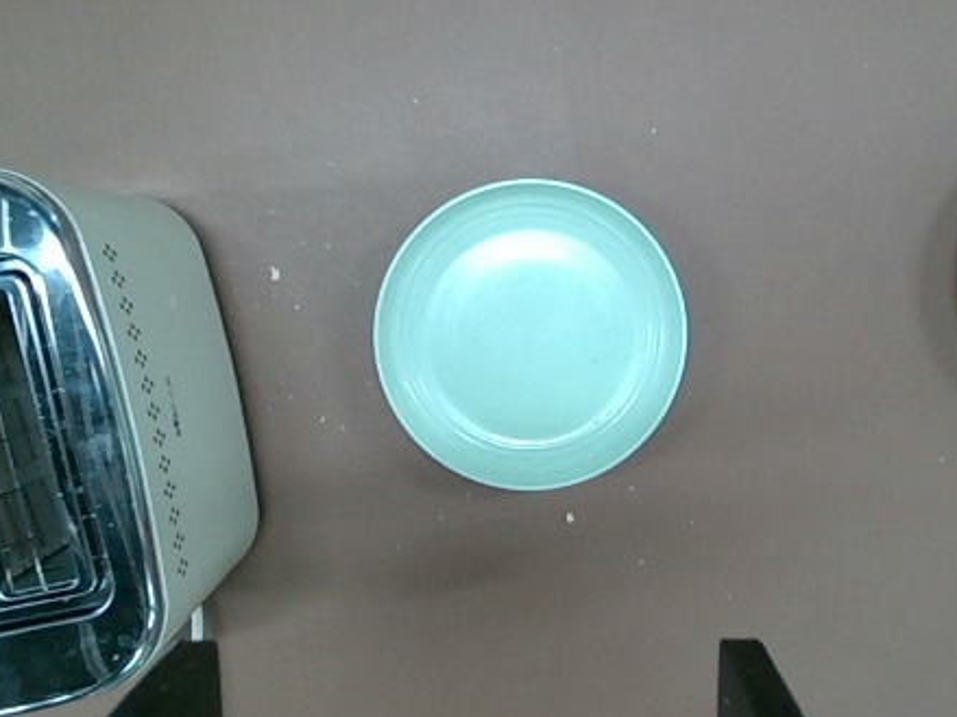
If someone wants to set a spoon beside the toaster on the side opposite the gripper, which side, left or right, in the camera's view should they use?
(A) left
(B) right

A

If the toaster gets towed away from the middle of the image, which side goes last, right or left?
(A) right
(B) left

A

